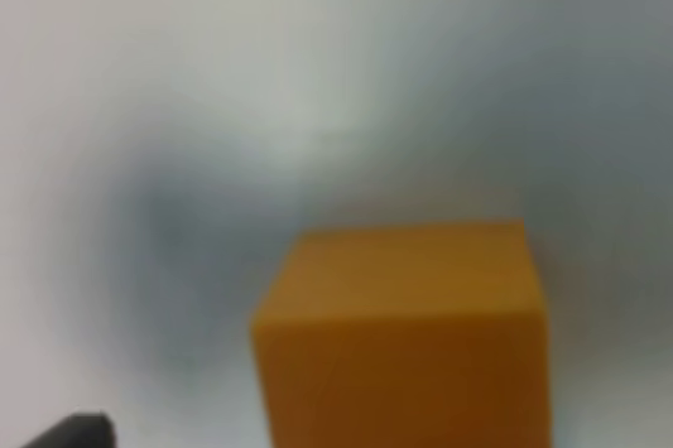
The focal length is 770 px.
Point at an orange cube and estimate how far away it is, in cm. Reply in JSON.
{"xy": [409, 372], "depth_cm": 11.9}
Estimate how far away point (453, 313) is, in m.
0.117
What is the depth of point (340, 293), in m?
0.126
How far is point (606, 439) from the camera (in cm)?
16.7
